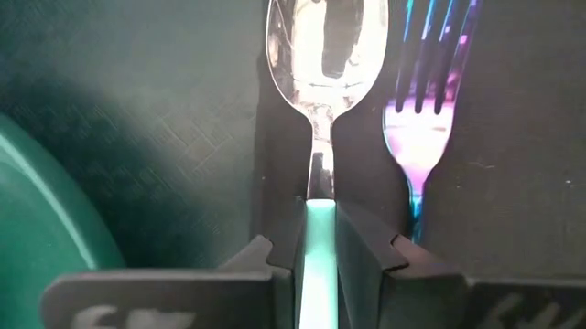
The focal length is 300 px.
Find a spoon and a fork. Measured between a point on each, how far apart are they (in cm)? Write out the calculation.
Spoon: pixel (326, 35), depth ≈ 9.0 cm
Fork: pixel (417, 114), depth ≈ 9.8 cm
Gap across the image ≈ 3.9 cm
Depth gap = 9.8 - 9.0 = 0.8 cm
Total distance = √(gap across the image² + depth gap²) = √(3.9² + 0.8²) = 4.0 cm
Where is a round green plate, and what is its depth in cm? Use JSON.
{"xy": [56, 238], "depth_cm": 11.3}
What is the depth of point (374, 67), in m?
0.095
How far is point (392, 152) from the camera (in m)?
0.101
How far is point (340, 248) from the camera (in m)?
0.088
